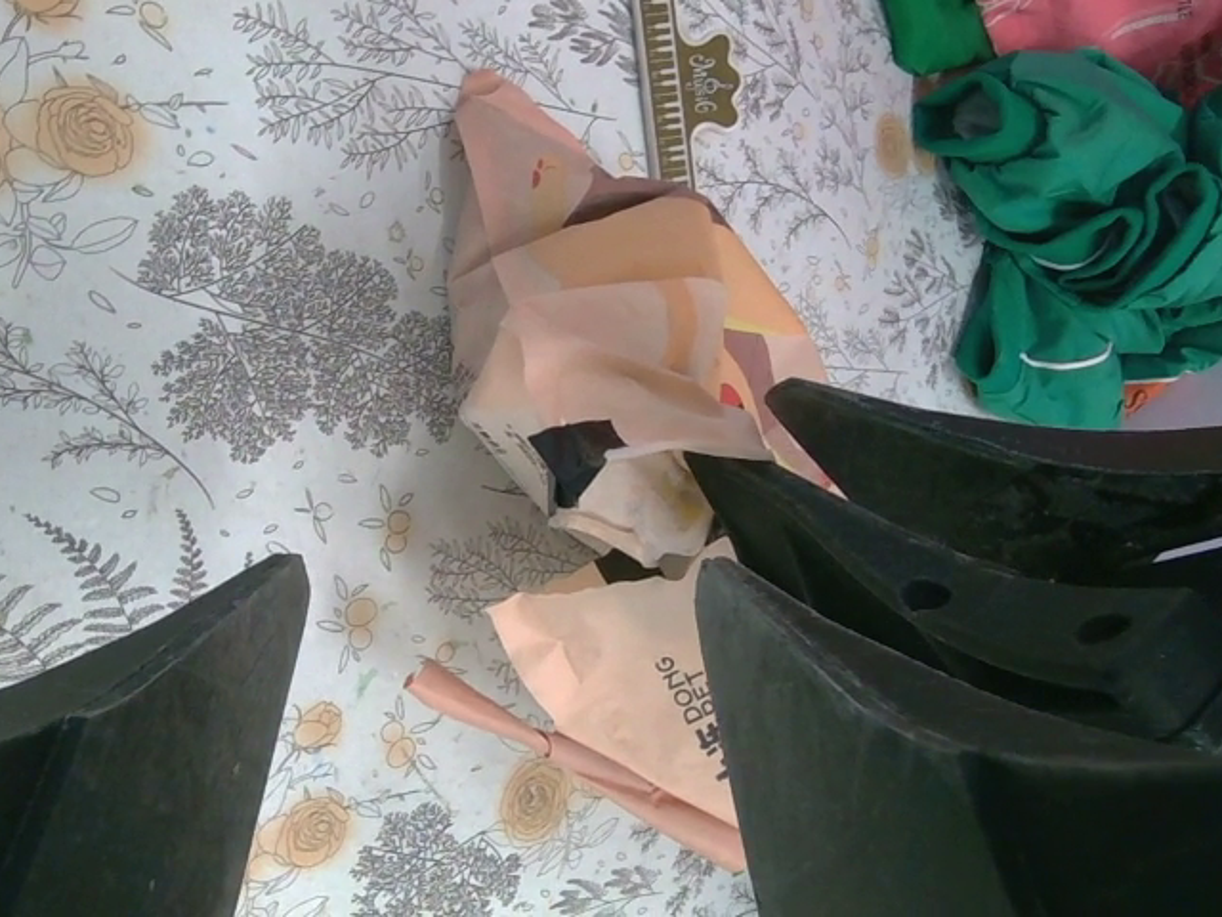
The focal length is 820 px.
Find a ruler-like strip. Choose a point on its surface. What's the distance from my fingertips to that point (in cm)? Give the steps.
Where the fingertips would meet: pixel (501, 571), depth ≈ 14.9 cm
Ruler-like strip: pixel (692, 77), depth ≈ 37.4 cm
Forward = object depth − fingertip depth = 37.4 − 14.9 = 22.5 cm
Right of the fingertips ≈ 8.4 cm
Down from the fingertips ≈ -19.7 cm
Straight-line distance = √(forward² + right² + down²) = √(22.5² + 8.4² + (-19.7)²) = 31.1 cm
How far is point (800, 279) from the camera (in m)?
0.458
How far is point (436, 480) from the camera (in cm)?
32.5
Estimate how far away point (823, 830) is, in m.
0.091
